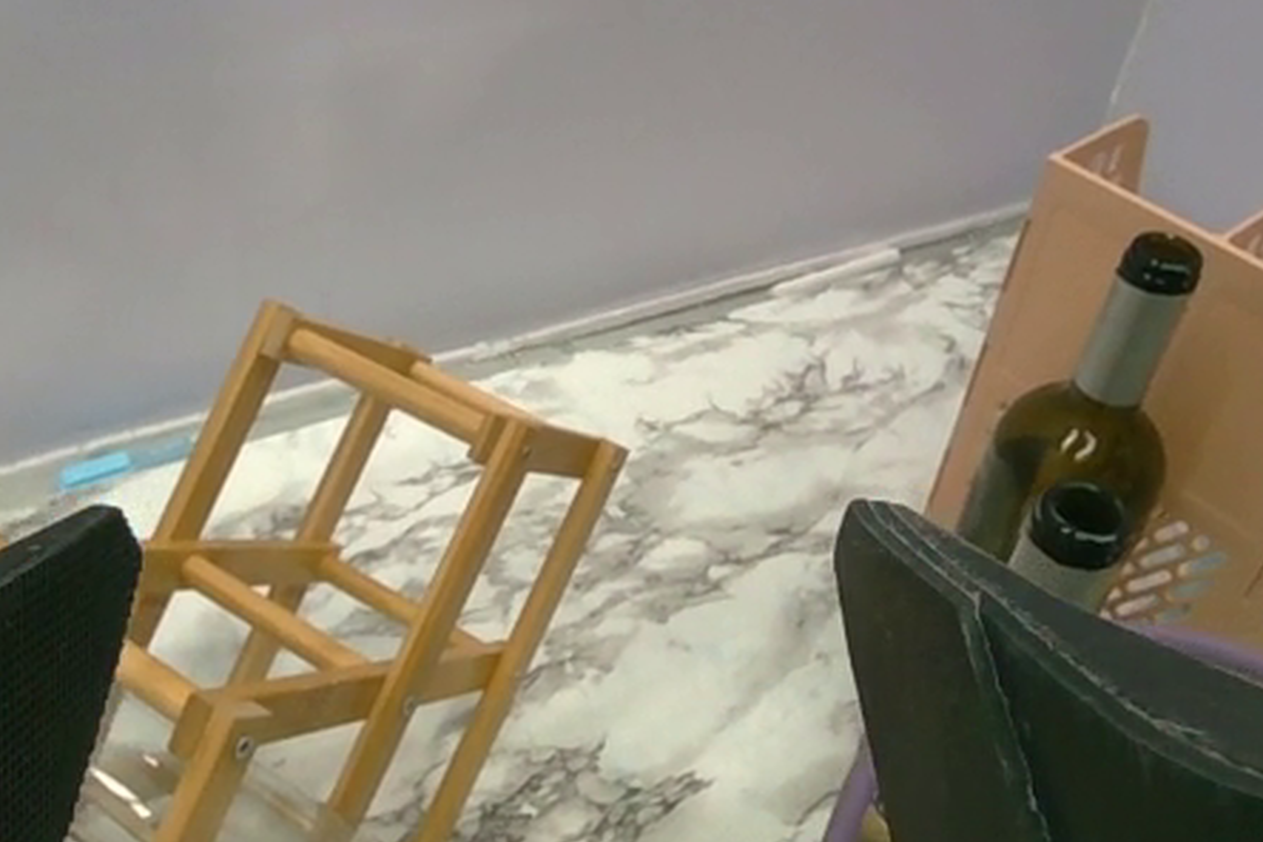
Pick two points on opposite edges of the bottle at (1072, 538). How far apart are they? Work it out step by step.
True size ≈ 2.6 cm
Edges: (1032, 518), (1115, 560)
Apparent size = √((1115 − 1032)² + (560 − 518)²) = 93 px
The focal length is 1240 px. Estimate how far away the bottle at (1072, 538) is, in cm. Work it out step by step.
Depth = focal length × true size / apparent size = 1240 × 2.6 / 93 = 34.7 cm
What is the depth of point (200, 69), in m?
0.66
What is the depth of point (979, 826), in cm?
10.6
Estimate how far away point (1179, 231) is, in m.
0.52
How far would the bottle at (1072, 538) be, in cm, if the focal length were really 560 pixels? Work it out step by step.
Depth = focal length × true size / apparent size = 560 × 2.6 / 93 = 15.7 cm
